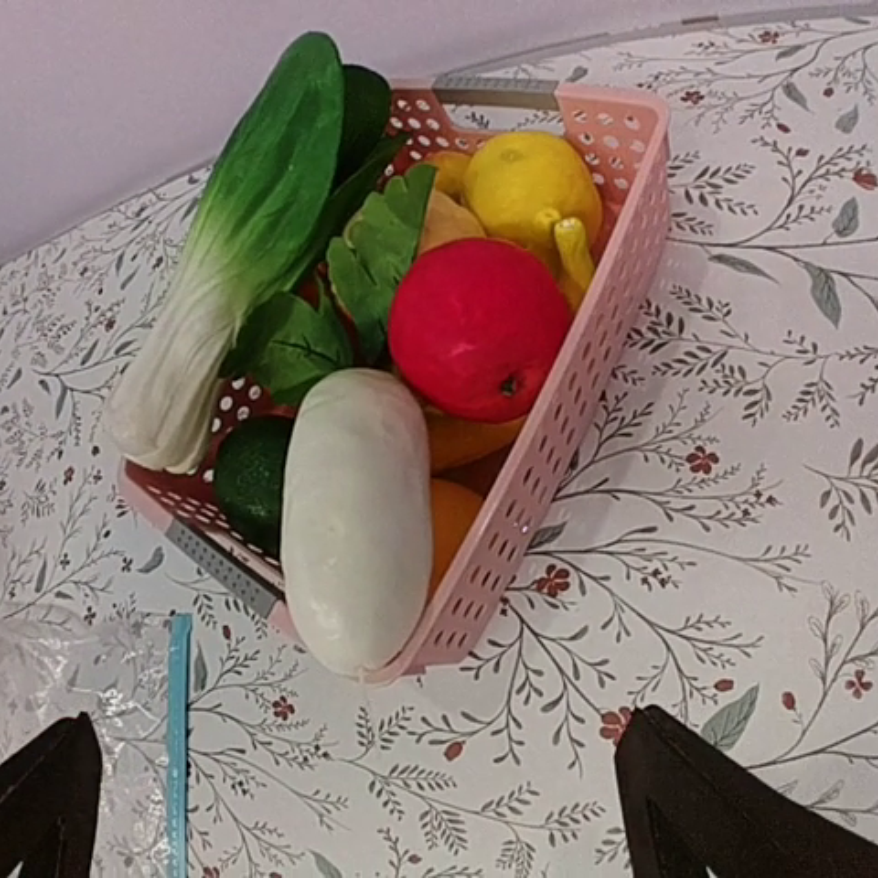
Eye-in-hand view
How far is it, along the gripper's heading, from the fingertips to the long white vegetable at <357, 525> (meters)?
0.113
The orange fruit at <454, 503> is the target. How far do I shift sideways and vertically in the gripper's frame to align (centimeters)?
4.2 right, 4.4 down
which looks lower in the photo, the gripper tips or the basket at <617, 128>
the gripper tips
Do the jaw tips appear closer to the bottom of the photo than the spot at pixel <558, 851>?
no
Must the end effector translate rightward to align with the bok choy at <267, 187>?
no
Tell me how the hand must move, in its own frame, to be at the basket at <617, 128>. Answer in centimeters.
13.4 right, 11.3 up, 24.4 forward
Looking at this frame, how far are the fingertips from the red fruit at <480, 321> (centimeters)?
17.0
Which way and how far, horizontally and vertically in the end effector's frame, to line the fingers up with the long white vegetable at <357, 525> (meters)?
0.002 right, 0.028 down
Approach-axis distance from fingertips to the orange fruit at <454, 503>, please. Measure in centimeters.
15.2
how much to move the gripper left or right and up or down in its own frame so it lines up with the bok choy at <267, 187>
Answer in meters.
0.038 left, 0.075 up
